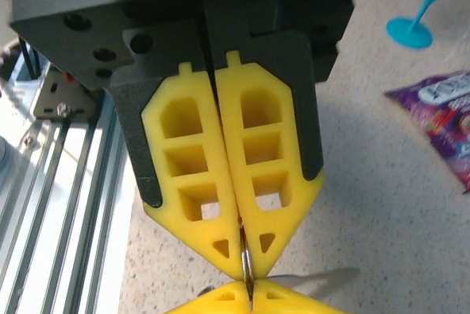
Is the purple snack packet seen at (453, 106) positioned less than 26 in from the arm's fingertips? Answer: yes
